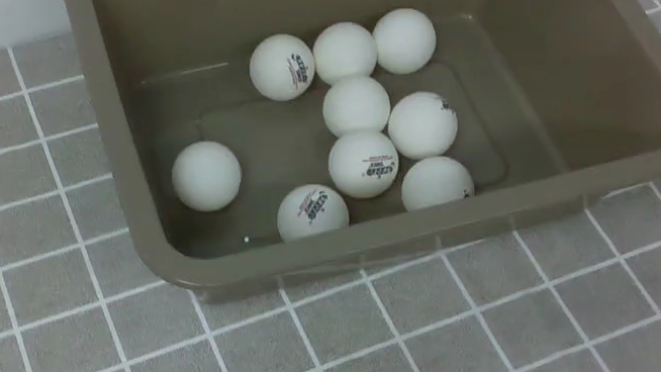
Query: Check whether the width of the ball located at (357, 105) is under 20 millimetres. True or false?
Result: False
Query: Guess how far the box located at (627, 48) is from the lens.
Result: About 511 millimetres
